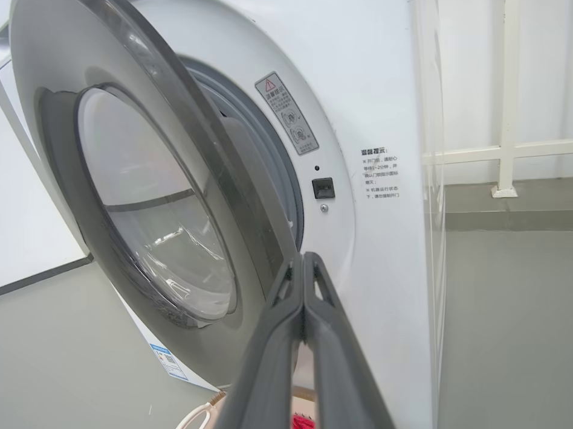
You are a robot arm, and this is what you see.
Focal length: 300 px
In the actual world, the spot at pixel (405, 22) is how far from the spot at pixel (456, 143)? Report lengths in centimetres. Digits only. 98.2
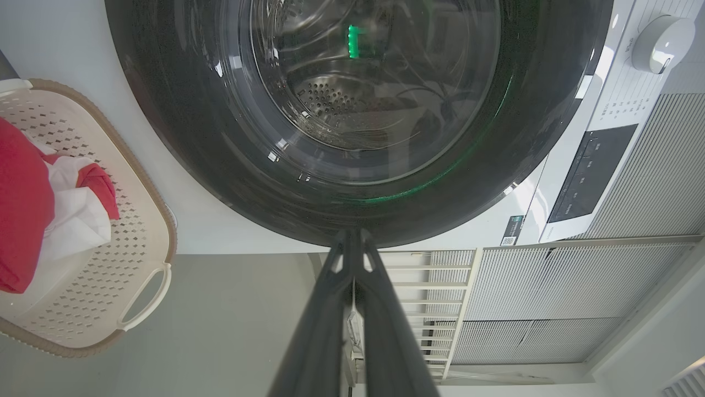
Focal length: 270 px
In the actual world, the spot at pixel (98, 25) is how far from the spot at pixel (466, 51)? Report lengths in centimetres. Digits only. 44.2
